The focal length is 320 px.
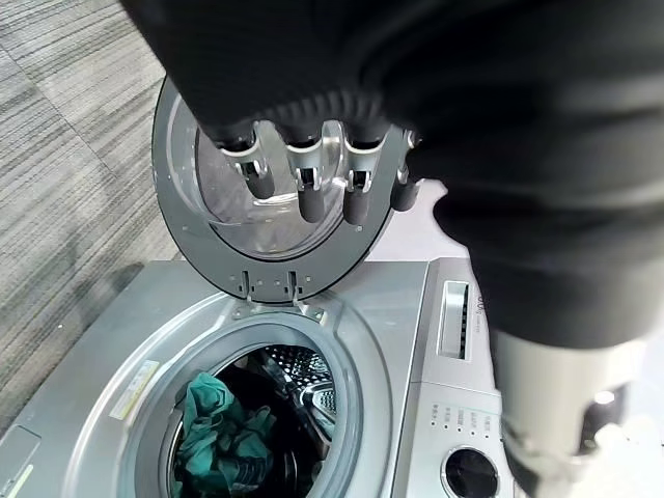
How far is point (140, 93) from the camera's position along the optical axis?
680 millimetres

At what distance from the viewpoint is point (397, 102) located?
0.062 m

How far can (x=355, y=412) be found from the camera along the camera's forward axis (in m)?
0.375

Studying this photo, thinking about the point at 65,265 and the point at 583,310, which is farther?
the point at 65,265

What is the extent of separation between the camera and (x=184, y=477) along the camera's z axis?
1.608ft

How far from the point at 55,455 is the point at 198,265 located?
31.5cm

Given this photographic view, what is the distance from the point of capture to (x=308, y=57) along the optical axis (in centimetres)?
6.3

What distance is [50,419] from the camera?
0.473 meters

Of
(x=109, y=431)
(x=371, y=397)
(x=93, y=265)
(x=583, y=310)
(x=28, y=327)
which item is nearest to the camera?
(x=583, y=310)

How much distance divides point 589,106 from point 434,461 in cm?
35.4

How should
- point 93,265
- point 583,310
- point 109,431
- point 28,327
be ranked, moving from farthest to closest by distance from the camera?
point 93,265 > point 28,327 > point 109,431 > point 583,310

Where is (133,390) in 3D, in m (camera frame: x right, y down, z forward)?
(-0.305, 0.180, 0.489)

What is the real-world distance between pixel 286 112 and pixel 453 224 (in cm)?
4.9

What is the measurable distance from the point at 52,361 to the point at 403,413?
23.72 inches

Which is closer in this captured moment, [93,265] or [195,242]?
[195,242]

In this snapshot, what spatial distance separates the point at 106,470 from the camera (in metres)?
0.421

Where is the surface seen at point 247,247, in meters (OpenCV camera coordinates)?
(-0.135, -0.034, 0.486)

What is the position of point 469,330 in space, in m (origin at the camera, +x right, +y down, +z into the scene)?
(0.161, 0.073, 0.394)

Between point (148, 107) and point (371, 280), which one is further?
point (148, 107)

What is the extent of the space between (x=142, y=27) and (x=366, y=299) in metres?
0.416

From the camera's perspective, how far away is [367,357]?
410 millimetres

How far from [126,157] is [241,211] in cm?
37.7

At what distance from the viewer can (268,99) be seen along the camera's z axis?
77 millimetres
